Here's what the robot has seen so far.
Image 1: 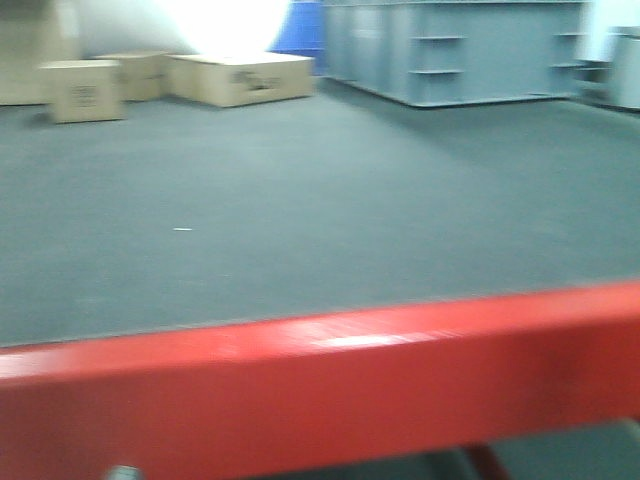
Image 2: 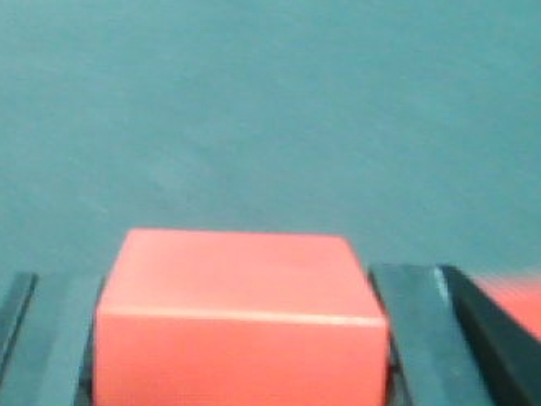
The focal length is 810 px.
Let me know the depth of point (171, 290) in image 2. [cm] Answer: 9.7 cm
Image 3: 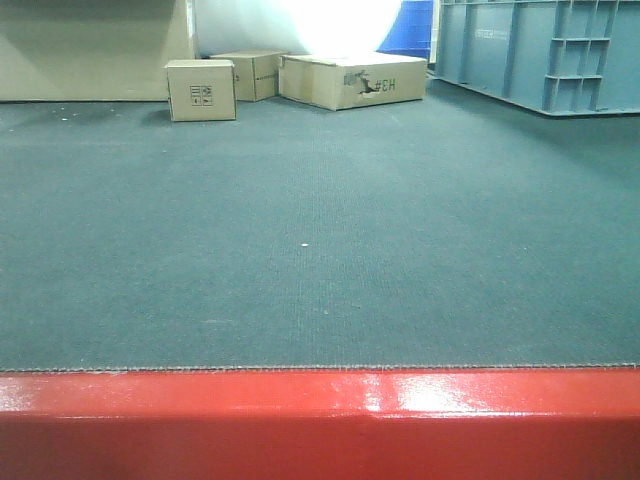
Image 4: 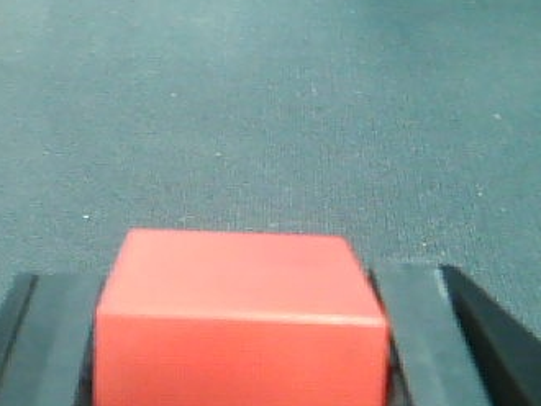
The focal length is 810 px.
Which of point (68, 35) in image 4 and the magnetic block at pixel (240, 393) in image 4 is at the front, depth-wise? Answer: the magnetic block at pixel (240, 393) in image 4
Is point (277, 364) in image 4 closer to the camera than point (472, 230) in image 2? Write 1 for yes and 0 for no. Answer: 1
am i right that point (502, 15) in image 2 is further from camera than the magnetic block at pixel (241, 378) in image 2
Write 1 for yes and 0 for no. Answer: 1
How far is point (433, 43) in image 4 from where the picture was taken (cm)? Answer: 56.0 cm
